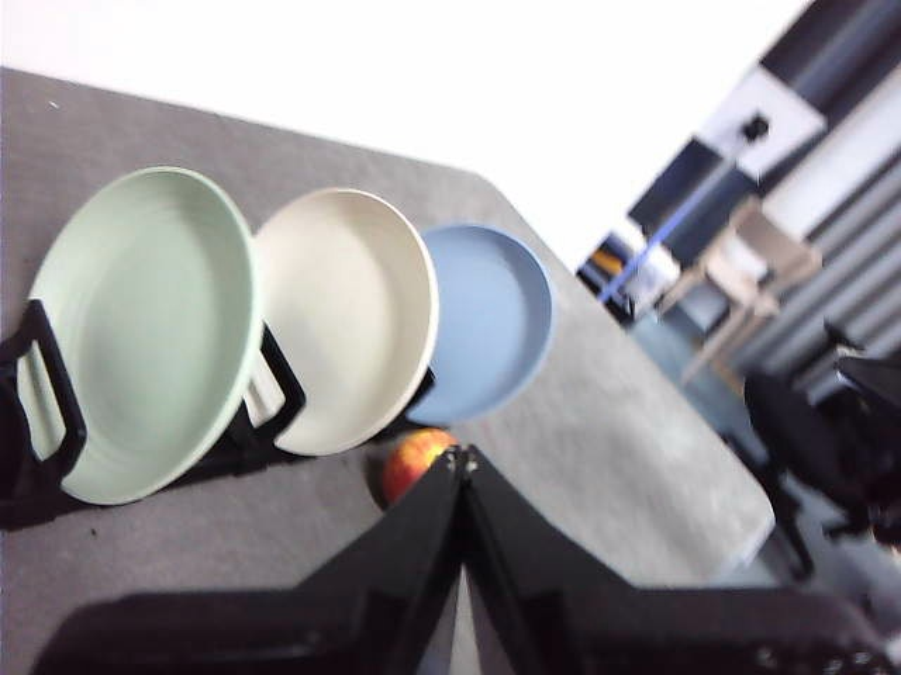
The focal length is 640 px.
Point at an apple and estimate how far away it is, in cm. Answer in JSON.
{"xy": [424, 446], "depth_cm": 50.4}
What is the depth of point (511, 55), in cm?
100.9
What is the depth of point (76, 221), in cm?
40.7
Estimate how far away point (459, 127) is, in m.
1.08
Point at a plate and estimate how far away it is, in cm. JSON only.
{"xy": [496, 324], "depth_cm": 59.5}
